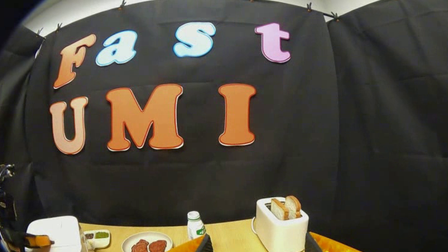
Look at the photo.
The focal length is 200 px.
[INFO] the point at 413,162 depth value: 440 mm
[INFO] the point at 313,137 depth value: 875 mm
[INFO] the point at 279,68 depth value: 885 mm
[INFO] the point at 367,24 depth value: 650 mm
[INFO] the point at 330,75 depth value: 902 mm
